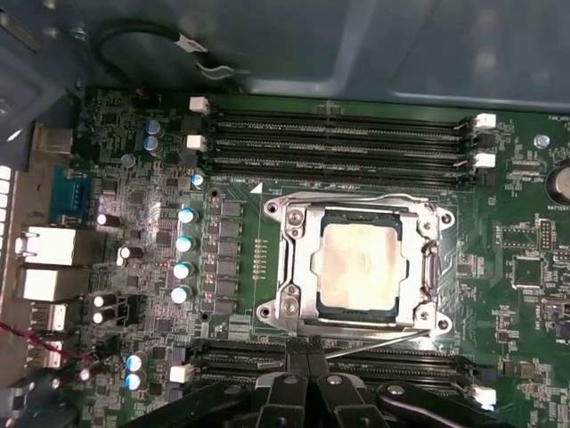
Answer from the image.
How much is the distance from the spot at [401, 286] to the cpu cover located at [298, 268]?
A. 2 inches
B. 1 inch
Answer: A
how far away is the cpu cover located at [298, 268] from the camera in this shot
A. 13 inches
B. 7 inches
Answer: B
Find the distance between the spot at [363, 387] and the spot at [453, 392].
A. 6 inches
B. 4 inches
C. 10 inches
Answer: B
